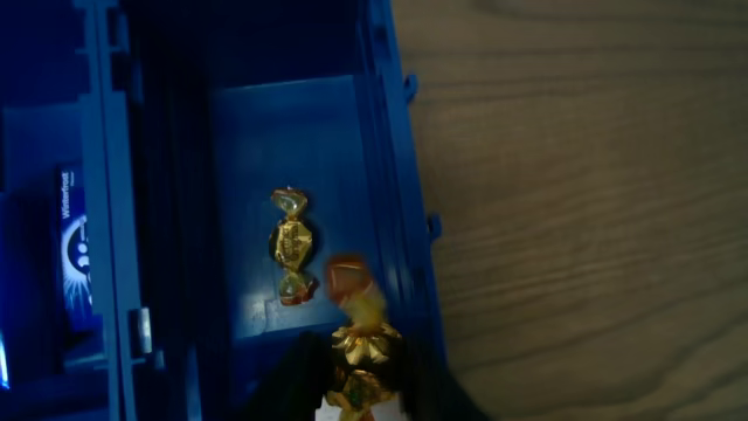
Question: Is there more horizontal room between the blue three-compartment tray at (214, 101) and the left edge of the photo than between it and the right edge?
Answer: No

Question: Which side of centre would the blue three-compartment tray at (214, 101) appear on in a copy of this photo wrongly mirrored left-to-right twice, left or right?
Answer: Left

